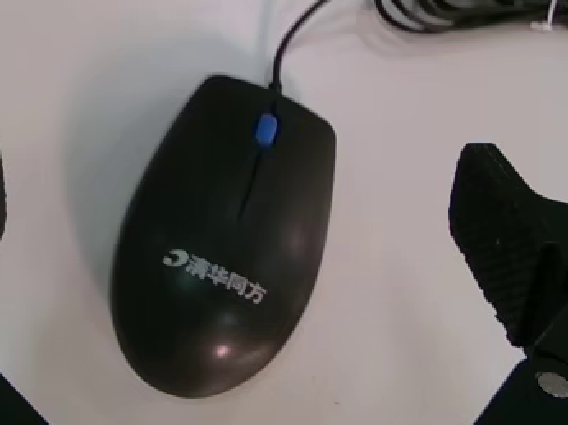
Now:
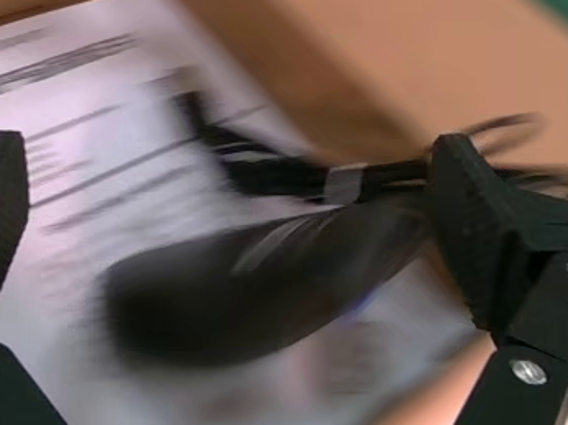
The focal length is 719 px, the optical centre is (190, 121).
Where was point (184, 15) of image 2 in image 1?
out of view
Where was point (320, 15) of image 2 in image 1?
out of view
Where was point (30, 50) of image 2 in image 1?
out of view
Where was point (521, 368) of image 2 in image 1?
on the gripper
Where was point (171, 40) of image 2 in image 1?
out of view
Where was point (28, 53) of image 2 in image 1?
out of view
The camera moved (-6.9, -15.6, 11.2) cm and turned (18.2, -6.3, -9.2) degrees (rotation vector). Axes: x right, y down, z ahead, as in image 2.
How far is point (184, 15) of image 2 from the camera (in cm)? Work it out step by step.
Match in image 1: out of view, so can't triangulate
Depth by eye ≈ 33.9 cm
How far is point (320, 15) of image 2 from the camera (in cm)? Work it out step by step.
Match in image 1: out of view, so can't triangulate
Depth by eye ≈ 29.3 cm
